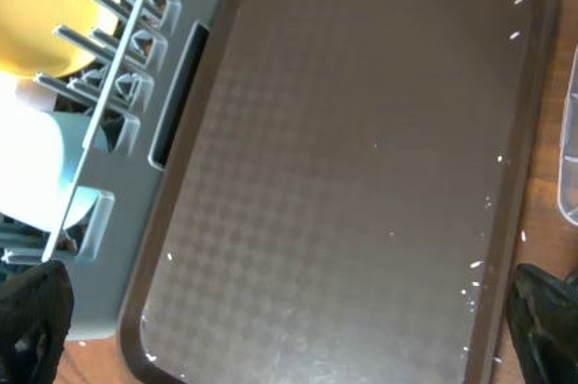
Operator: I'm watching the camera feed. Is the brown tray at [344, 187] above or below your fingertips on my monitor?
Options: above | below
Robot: above
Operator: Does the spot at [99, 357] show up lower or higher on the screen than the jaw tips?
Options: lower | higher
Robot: lower
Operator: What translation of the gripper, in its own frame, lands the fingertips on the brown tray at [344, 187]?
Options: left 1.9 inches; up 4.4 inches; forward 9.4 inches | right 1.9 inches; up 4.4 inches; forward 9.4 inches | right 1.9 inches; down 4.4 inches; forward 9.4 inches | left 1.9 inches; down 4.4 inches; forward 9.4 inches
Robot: right 1.9 inches; down 4.4 inches; forward 9.4 inches
